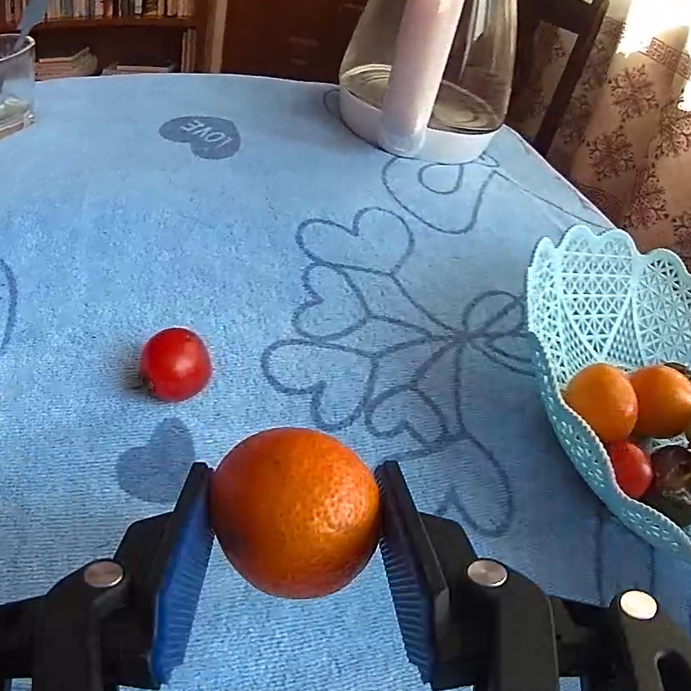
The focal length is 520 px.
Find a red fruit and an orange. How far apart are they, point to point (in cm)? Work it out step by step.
Red fruit: pixel (176, 363), depth ≈ 19.6 cm
Orange: pixel (292, 496), depth ≈ 9.9 cm
Gap across the image ≈ 5.1 cm
Depth gap = 19.6 − 9.9 = 9.7 cm
Total distance = √(gap across the image² + depth gap²) = √(5.1² + 9.7²) = 11.0 cm
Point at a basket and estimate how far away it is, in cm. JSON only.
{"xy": [604, 300], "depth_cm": 27.1}
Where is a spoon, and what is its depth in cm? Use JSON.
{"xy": [32, 16], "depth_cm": 27.9}
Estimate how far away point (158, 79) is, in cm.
44.8
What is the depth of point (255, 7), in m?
1.627
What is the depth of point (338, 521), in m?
0.098
